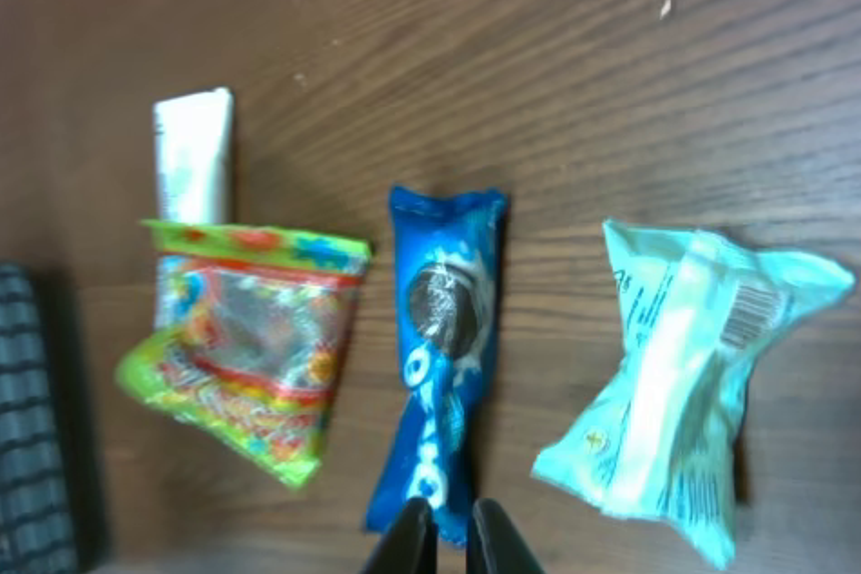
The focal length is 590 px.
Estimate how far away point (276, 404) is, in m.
0.36
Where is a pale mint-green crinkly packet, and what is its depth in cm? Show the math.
Pixel: (713, 296)
Edges: (613, 517), (733, 243)
Size in the image = √((733 − 613)² + (517 − 243)²) = 299 px
True size ≈ 11.2 cm
Distance from the camera = focal length × true size / size in the image = 590 × 11.2 / 299 = 22.1 cm
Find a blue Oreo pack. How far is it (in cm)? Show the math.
Pixel: (443, 227)
Edges: (399, 362), (492, 369)
Size in the image = √((492 − 399)² + (369 − 362)²) = 93 px
True size ≈ 4.6 cm
Distance from the camera = focal length × true size / size in the image = 590 × 4.6 / 93 = 29.2 cm
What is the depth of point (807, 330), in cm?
22.1
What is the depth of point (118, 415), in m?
0.59
